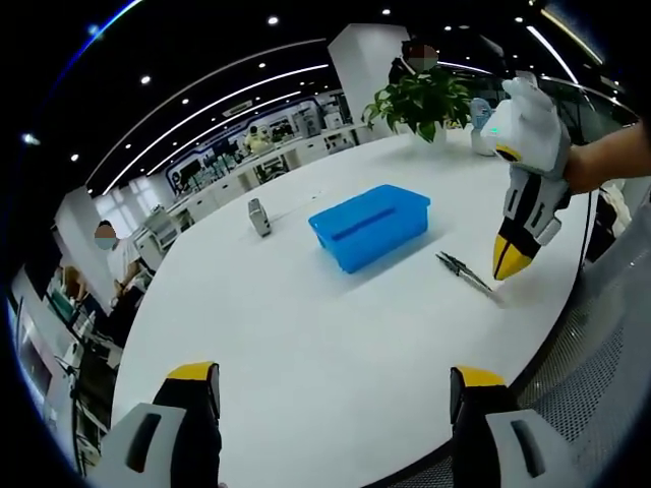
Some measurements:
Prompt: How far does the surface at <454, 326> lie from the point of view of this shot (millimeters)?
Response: Approx. 192 millimeters

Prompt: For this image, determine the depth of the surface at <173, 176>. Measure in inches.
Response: Approx. 157.5 inches

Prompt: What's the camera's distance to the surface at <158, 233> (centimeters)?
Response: Approx. 205.2 centimeters

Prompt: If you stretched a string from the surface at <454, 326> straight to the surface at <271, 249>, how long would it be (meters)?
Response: Approx. 0.362 meters

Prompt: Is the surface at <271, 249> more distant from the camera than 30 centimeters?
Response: Yes

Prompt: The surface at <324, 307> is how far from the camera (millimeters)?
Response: Approx. 268 millimeters

